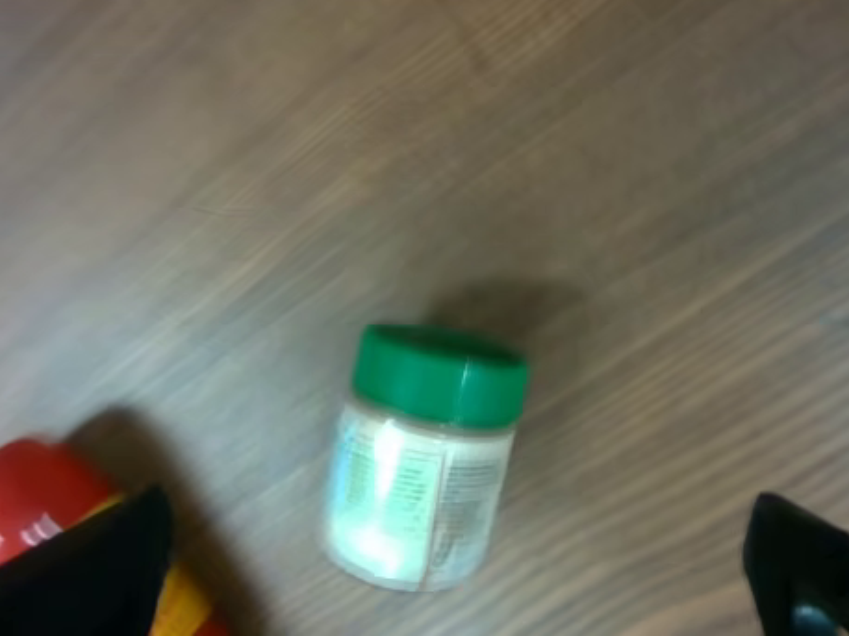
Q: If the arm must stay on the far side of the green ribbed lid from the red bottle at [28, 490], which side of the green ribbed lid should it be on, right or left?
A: right
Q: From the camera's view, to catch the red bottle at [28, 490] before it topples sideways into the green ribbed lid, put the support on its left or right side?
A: right
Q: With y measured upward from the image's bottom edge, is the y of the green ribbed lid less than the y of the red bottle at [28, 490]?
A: no
